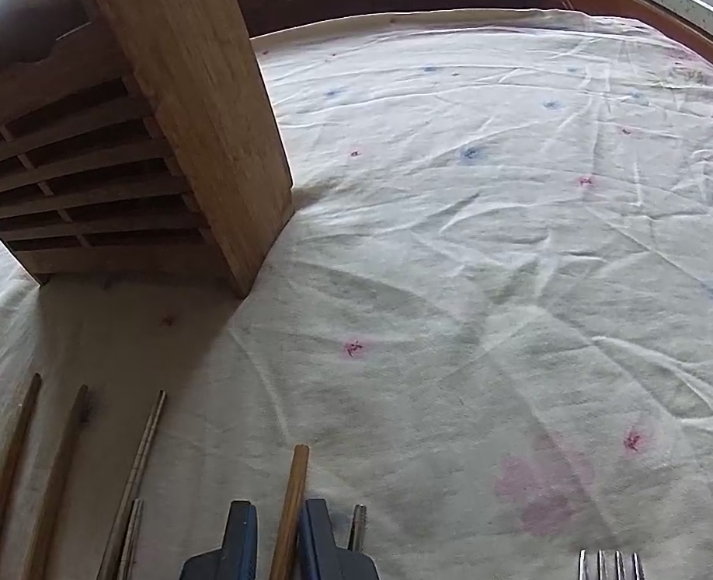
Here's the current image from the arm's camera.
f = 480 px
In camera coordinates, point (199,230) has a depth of seven inches.
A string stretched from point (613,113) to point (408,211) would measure six inches.
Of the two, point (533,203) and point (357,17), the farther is point (357,17).
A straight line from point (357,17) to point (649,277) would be fourteen inches long.
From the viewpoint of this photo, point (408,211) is eight inches away.
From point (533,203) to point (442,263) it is two inches.
